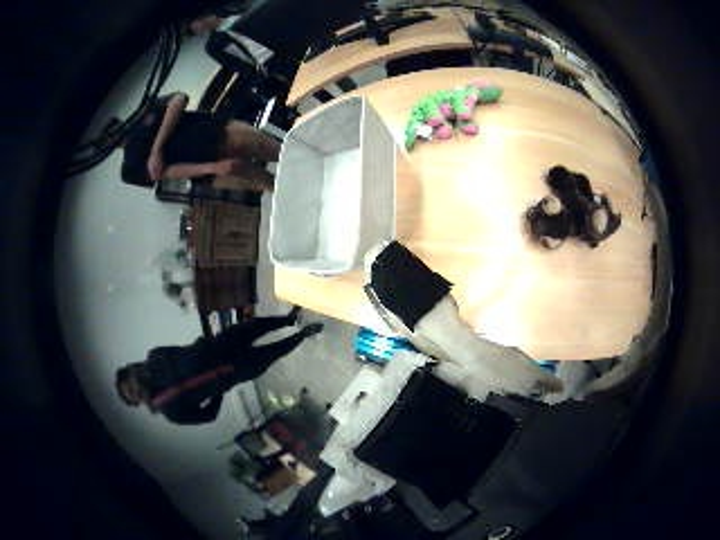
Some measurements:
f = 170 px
Prompt: Which is the more faraway one, point (334, 322) or the empty grey container @ (379, 185)? Tell me briefly.
Response: Farther: point (334, 322)

Prompt: i need the depth for point (482, 235)
Tell me briefly.
Response: I'd estimate 28.0 cm.

Prompt: How far away does point (271, 212) sit from the point where this was shot? Tell me briefly.
Response: Maybe 201.8 cm.

Prompt: Let me check the distance from the empty grey container @ (379, 185) to point (228, 138). Tell me briefly.
Response: The distance is about 97.2 cm.

Prompt: is point (253, 241) behind point (228, 138) depth-wise
Response: yes

Prompt: depth from camera for point (352, 181)
Tell me briefly.
Response: 42.2 cm or so.

Prompt: Any idea how far point (241, 282) is from point (253, 241)? Tell me briefly.
Response: Somewhere around 58.3 cm.

